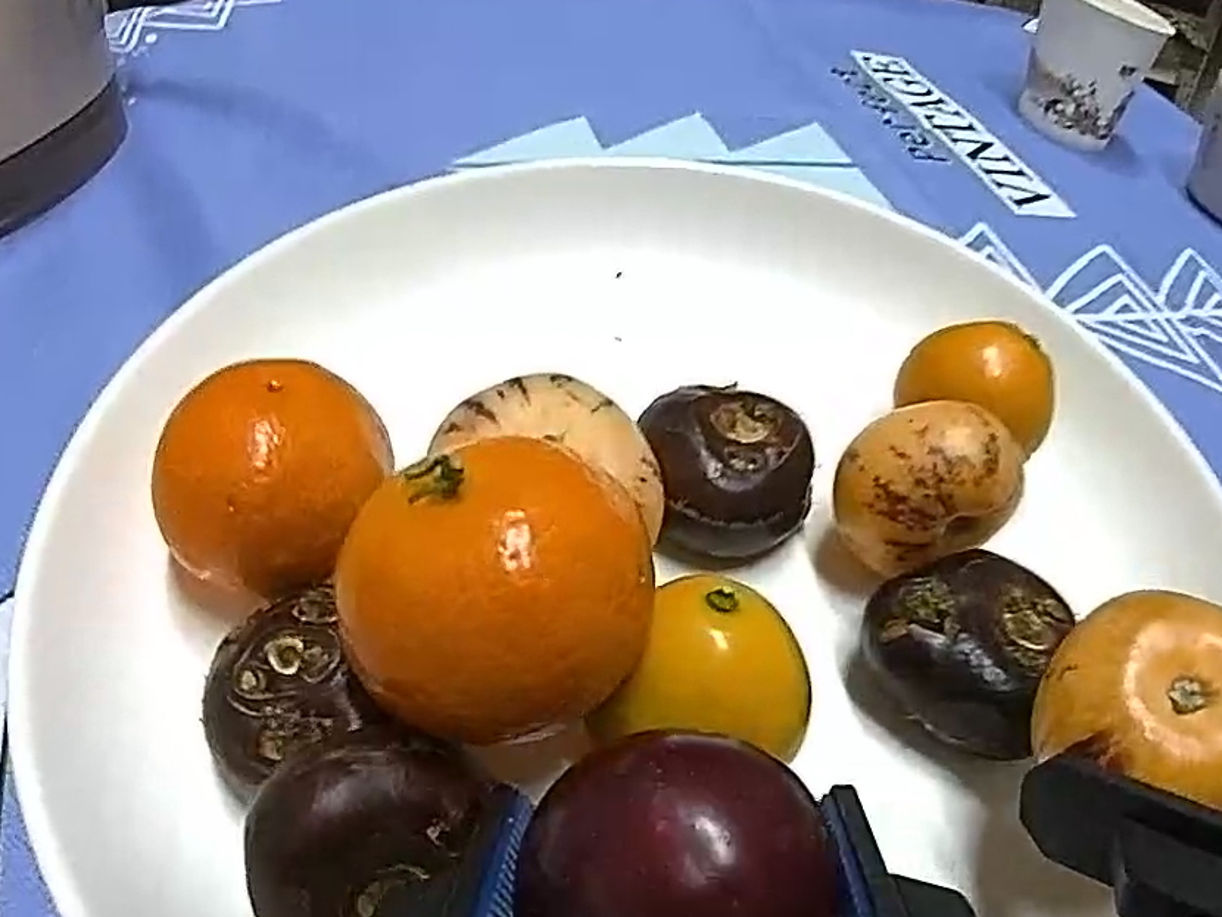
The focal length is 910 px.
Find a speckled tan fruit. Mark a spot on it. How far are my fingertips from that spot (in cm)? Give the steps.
Where the fingertips would meet: pixel (676, 817), depth ~ 13.1 cm
Speckled tan fruit: pixel (925, 486), depth ~ 16.9 cm
Ahead = object depth - fingertip depth = 16.9 - 13.1 = 3.8 cm
Right of the fingertips ~ 4.8 cm
Down from the fingertips ~ -5.3 cm
Total distance = sqrt(ahead**2 + right**2 + down**2) = sqrt(3.8**2 + 4.8**2 + (-5.3)**2) = 8.1 cm
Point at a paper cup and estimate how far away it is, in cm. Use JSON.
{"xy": [1093, 59], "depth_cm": 36.4}
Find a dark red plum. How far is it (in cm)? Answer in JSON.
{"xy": [675, 876], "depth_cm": 9.6}
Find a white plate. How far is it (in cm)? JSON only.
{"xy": [323, 286], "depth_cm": 20.5}
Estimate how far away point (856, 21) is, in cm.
47.3
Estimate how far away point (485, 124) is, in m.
0.323
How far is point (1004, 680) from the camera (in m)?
0.157
